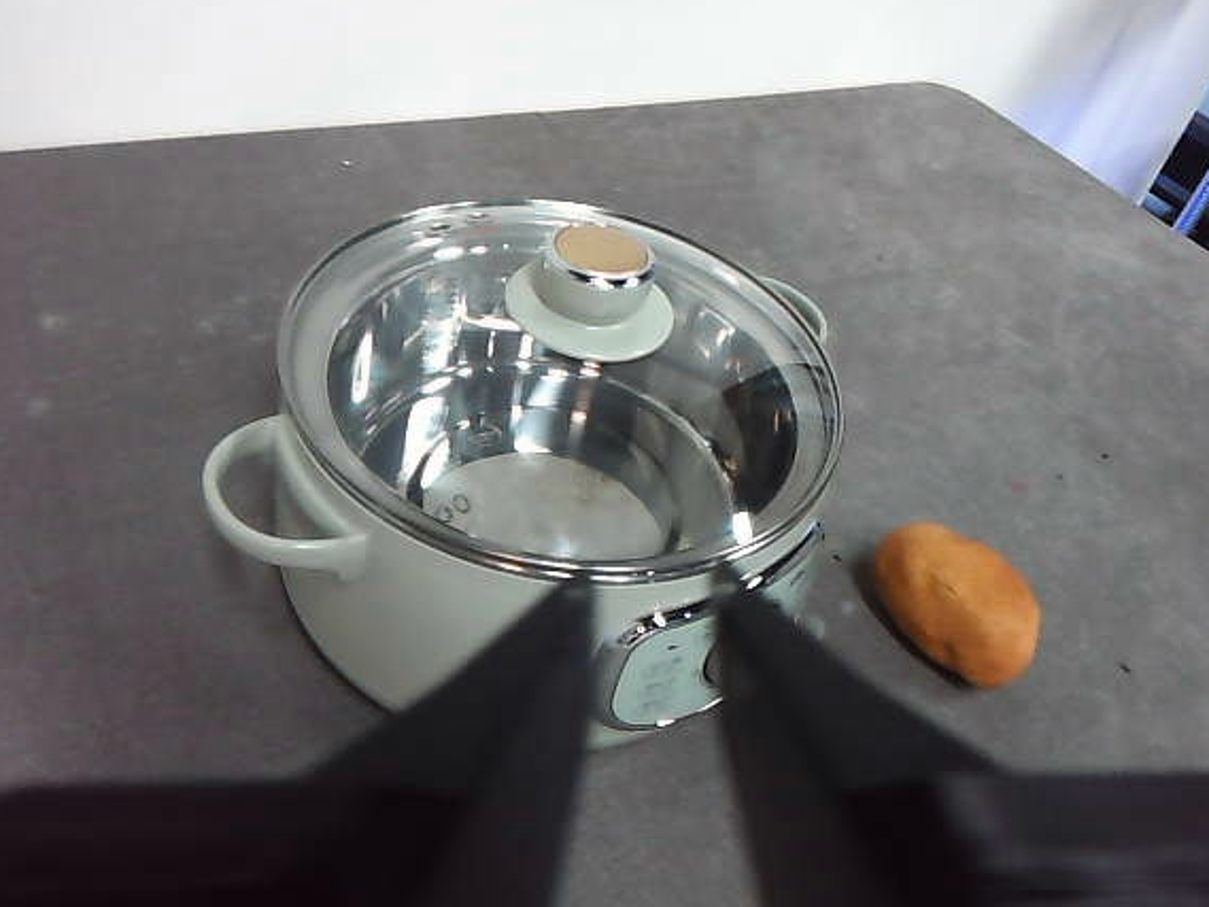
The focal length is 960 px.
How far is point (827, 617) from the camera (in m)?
0.517
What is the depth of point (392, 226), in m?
0.454
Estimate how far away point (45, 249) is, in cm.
61.1
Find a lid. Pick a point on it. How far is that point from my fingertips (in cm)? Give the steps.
Where the fingertips would meet: pixel (652, 594), depth ≈ 13.3 cm
Lid: pixel (559, 391), depth ≈ 52.1 cm
Ahead = object depth − fingertip depth = 52.1 − 13.3 = 38.8 cm
Right of the fingertips ≈ -5.0 cm
Down from the fingertips ≈ -3.1 cm
Total distance = √(ahead² + right² + down²) = √(38.8² + (-5.0)² + (-3.1)²) = 39.2 cm
